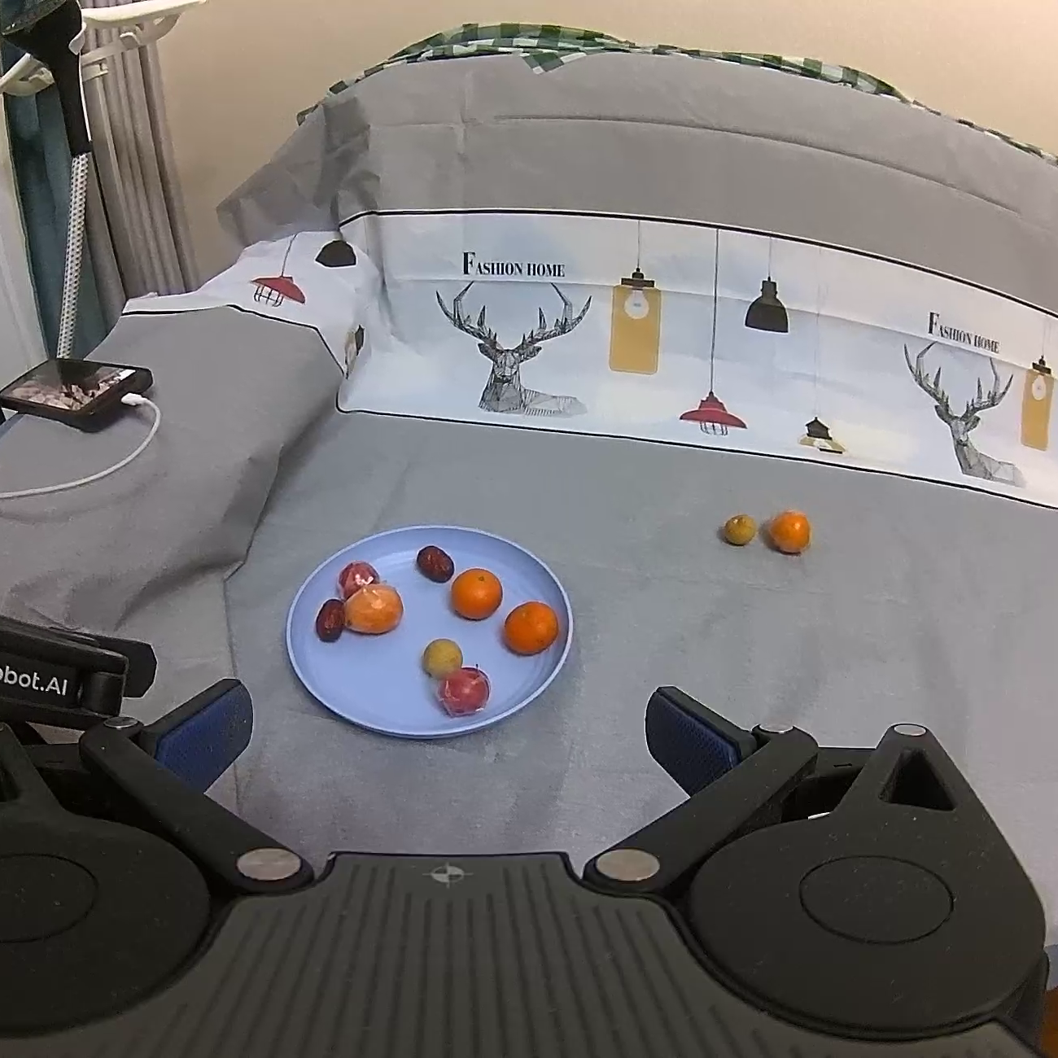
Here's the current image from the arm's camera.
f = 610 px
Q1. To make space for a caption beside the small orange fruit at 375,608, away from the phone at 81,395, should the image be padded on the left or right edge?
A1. right

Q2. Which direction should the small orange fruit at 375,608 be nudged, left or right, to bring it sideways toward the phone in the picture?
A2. left

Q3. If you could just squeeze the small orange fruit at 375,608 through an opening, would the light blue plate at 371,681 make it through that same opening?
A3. no

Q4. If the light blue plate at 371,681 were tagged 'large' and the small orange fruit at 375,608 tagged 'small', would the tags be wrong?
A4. no

